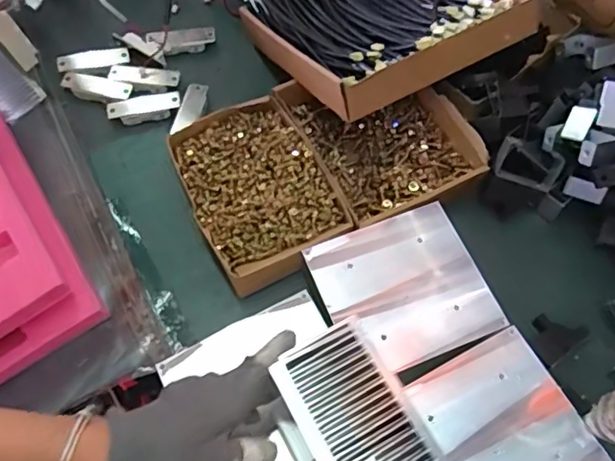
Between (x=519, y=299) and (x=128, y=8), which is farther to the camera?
(x=128, y=8)

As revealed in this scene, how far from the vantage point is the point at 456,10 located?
0.63 meters

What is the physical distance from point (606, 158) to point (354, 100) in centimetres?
27.3

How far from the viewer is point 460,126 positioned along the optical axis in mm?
646

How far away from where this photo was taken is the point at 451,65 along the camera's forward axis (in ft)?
1.97

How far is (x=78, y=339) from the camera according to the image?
580 mm

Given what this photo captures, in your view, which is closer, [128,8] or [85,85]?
[85,85]

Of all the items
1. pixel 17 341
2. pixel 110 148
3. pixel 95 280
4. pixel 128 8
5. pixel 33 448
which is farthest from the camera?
pixel 128 8

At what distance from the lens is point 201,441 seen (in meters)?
0.33

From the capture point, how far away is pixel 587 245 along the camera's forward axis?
635mm

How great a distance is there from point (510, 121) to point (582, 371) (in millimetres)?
286

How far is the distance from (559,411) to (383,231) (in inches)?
9.33

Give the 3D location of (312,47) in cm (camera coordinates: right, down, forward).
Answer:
(0.6, -21.5, 65.0)

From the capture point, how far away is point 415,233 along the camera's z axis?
1.900 ft

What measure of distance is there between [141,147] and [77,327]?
234 mm

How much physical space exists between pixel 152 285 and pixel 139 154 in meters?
0.17

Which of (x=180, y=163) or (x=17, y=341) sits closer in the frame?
(x=17, y=341)

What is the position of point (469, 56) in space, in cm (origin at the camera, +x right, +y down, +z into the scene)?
(17.8, -19.2, 60.8)

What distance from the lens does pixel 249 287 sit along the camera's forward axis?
579 millimetres

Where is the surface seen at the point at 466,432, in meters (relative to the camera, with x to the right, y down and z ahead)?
(0.145, 0.185, 0.506)

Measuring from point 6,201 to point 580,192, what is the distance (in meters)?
0.61

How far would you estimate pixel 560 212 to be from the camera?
633 mm

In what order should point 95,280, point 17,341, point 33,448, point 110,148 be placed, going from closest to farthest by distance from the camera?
point 33,448, point 17,341, point 95,280, point 110,148
